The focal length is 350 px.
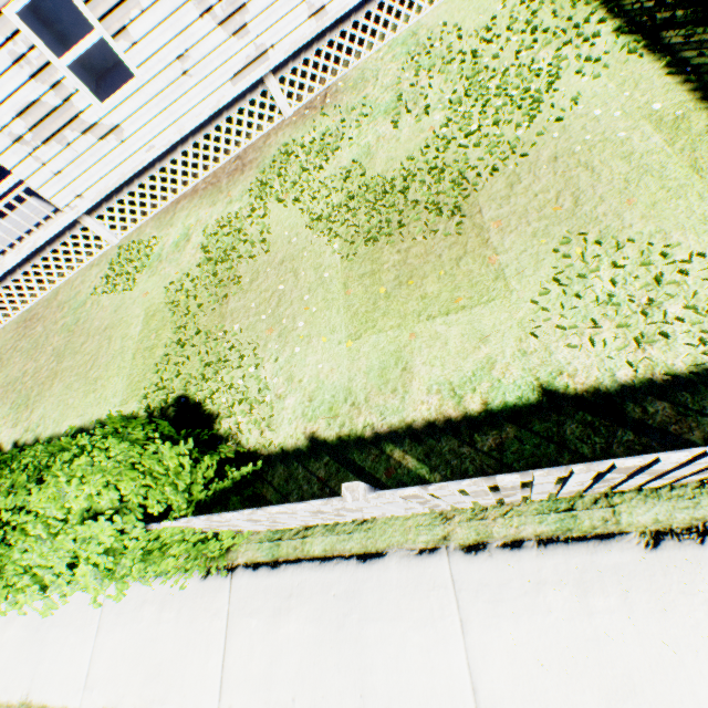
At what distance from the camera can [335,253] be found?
208 inches

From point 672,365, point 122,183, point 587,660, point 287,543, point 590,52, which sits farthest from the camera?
point 122,183

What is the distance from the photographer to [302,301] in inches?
201

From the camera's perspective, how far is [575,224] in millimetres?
3961

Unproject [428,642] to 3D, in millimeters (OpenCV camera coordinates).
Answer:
(583, 2248, 2762)

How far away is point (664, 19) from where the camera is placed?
4.70 metres

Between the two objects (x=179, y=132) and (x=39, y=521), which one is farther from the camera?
(x=179, y=132)

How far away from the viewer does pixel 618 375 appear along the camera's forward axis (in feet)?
10.3

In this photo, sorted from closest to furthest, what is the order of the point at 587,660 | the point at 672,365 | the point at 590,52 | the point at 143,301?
the point at 587,660 < the point at 672,365 < the point at 590,52 < the point at 143,301

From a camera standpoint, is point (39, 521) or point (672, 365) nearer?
point (39, 521)

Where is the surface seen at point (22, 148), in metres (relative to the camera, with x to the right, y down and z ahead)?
(-6.16, -3.81, 6.58)

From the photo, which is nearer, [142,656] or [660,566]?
[660,566]

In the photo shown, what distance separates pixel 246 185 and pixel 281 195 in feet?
3.99

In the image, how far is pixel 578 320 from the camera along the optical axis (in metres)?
3.49

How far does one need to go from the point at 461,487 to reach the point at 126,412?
212 inches

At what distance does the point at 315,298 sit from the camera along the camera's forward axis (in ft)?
16.5

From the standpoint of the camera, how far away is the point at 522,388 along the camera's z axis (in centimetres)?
341

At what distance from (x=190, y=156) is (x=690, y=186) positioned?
8.57m

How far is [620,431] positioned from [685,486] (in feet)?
1.72

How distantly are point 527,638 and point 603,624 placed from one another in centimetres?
52

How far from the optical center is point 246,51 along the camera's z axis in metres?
6.77

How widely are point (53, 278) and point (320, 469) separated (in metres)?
8.89

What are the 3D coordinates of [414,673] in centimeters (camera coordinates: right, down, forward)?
(46, 245, 271)
